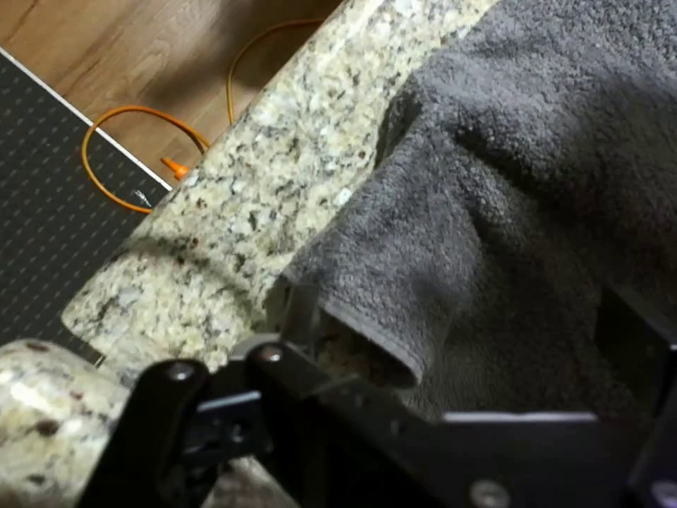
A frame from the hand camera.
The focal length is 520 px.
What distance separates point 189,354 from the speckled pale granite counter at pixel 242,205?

Straight-line distance, point 189,354 to the speckled pale granite counter at pixel 242,205: 83 mm.

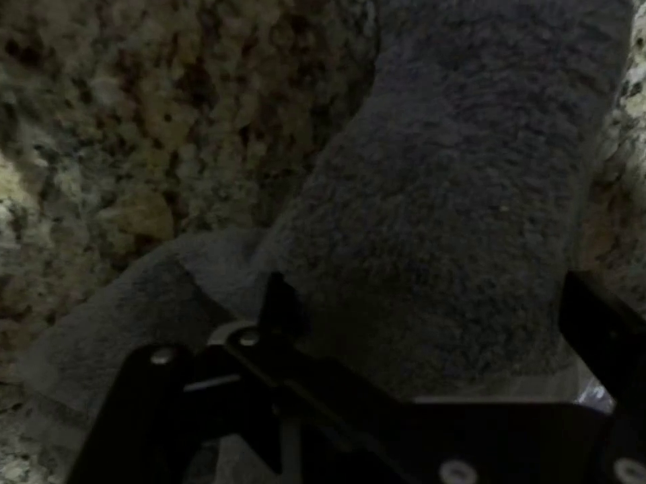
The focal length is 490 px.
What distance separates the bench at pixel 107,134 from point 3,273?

Straight-line distance, the bench at pixel 107,134 to point 3,273: 73 mm.

